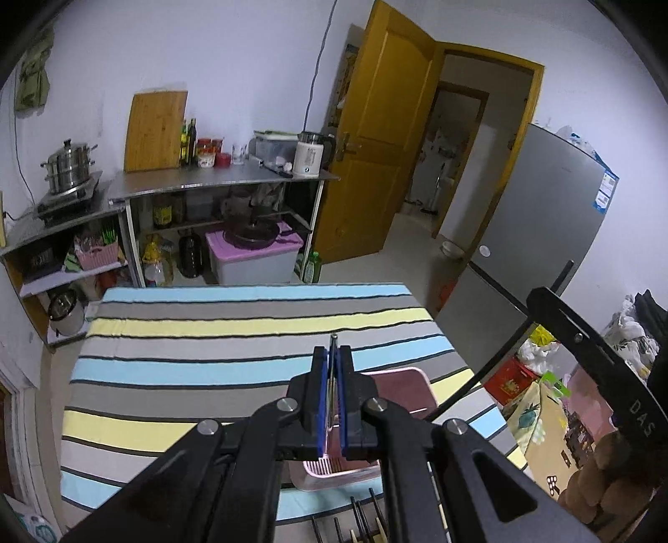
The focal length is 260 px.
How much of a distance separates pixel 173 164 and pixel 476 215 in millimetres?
2912

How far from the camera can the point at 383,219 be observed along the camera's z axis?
208.3cm

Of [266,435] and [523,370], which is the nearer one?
[266,435]

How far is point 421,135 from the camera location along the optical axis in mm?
1671

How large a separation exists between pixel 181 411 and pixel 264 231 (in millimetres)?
1208

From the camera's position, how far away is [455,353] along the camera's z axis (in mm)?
492

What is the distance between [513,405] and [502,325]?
1.507 feet

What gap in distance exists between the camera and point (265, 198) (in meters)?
1.482

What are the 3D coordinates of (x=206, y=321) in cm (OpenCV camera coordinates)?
(-23.0, 6.3, 43.5)

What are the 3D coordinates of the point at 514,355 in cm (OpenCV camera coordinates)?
(100.7, 37.2, 111.0)

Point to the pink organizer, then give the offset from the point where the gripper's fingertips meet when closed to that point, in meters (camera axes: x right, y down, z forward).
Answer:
(401, 384), offset (0.085, 0.082, 0.154)

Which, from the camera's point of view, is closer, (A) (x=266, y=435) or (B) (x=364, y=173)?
(A) (x=266, y=435)

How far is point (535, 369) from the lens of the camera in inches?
40.10

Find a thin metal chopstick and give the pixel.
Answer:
(333, 339)

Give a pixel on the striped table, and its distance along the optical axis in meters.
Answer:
(208, 334), 0.410 meters

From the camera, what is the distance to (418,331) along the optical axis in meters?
0.535

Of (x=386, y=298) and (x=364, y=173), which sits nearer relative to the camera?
(x=386, y=298)

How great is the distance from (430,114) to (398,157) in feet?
6.313

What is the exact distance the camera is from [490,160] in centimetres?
217.2

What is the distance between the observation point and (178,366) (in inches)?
13.36
